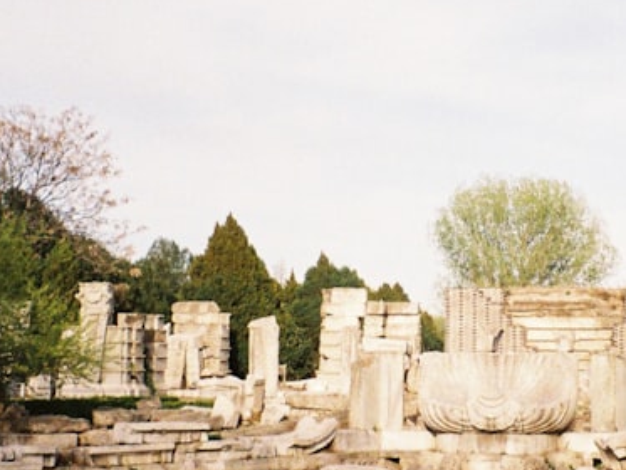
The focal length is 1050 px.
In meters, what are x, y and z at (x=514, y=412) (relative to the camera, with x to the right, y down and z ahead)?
(2.03, 1.80, 10.47)

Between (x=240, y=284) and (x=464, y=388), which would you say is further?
(x=240, y=284)

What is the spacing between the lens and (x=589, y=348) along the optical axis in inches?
826

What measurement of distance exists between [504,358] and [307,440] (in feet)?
7.22

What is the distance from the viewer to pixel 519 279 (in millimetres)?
47782

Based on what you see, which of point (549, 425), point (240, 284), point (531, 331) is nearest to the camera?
point (549, 425)

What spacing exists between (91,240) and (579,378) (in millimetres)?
25083

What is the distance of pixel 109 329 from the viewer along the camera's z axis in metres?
28.5

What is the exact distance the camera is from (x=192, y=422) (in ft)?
56.8

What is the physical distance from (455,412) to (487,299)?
11.7m

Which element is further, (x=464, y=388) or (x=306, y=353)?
(x=306, y=353)

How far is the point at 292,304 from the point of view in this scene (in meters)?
42.9

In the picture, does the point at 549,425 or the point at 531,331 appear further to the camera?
the point at 531,331

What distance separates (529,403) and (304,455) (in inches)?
92.0

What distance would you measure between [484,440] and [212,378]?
64.1 ft

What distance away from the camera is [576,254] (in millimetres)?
47761

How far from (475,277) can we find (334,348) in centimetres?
2733

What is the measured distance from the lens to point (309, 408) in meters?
18.5

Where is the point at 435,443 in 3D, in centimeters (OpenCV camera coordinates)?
(127, 217, 1084)

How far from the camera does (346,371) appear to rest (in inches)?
877

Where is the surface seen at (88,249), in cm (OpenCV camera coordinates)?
(-684, 48, 3488)

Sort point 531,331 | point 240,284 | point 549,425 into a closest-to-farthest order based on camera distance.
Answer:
1. point 549,425
2. point 531,331
3. point 240,284

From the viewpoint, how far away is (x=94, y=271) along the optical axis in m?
36.1
